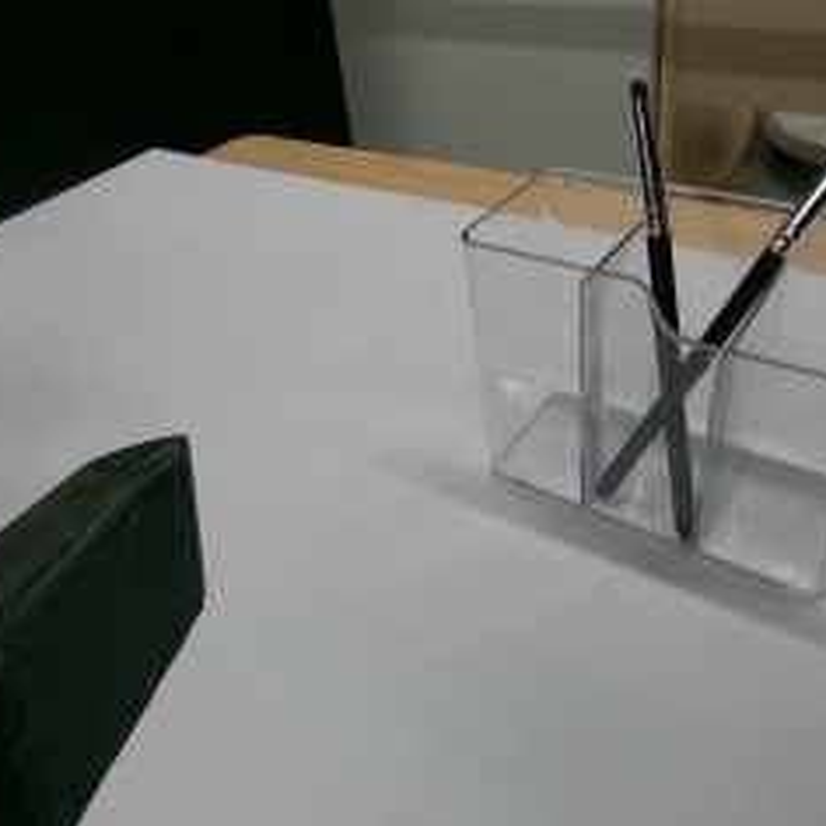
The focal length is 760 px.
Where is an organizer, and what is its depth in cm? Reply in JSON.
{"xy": [792, 397], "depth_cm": 19.6}
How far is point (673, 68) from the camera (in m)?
1.368
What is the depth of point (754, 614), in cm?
23.6
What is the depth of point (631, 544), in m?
0.263
